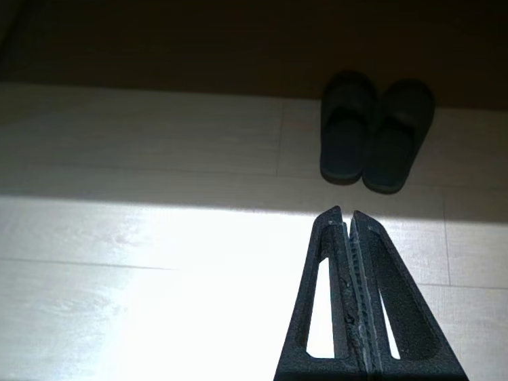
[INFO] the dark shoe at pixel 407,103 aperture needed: 0.10 m
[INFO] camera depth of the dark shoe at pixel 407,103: 0.83 m
